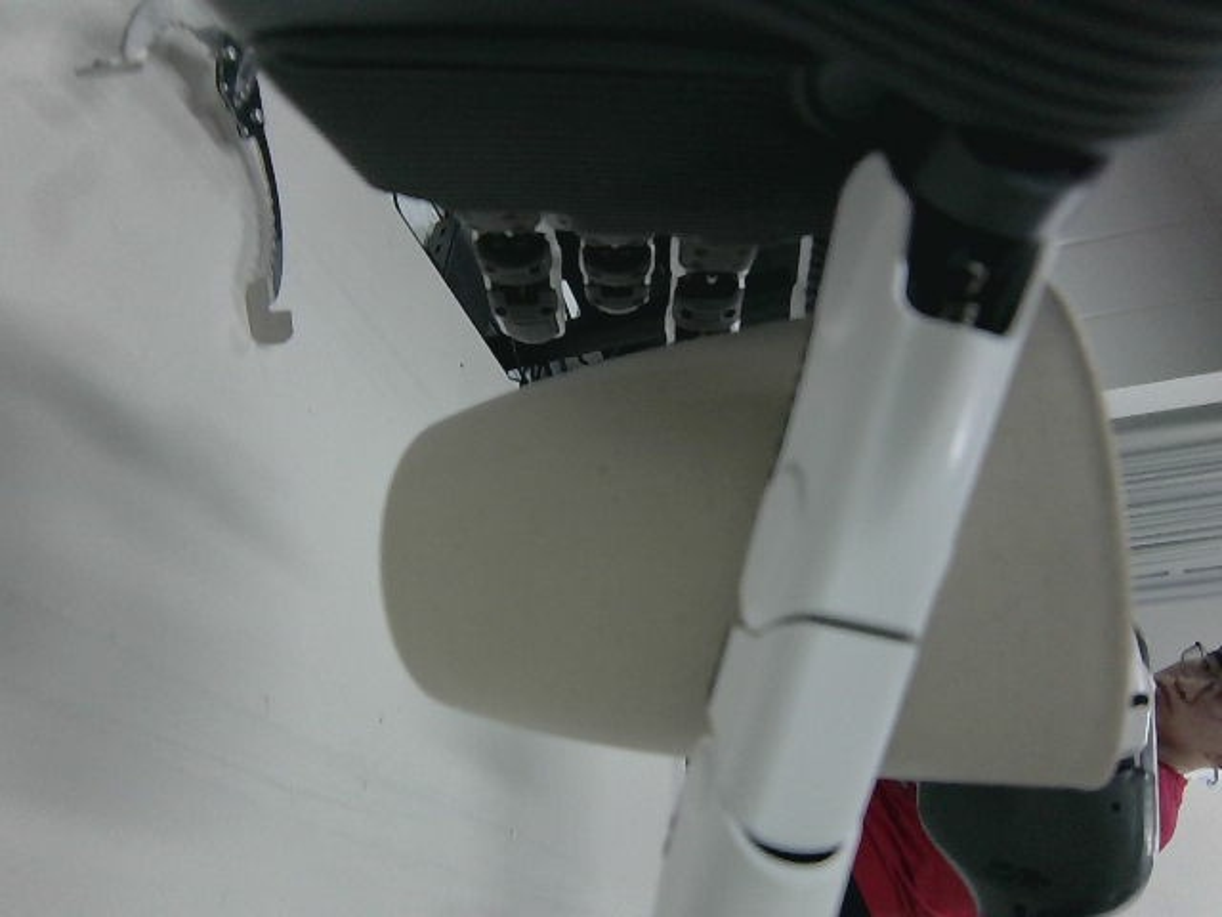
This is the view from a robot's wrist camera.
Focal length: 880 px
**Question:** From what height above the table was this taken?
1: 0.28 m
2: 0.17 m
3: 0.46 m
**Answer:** 1

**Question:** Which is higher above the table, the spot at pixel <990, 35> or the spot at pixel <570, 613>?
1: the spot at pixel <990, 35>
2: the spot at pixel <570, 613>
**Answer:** 1

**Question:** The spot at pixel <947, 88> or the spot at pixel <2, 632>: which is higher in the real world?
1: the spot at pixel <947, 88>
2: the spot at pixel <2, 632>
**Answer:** 1

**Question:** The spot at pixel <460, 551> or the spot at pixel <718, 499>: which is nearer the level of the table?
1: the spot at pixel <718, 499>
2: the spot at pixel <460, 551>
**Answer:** 2

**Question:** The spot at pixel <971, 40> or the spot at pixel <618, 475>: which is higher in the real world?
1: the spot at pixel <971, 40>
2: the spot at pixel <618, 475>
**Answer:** 1

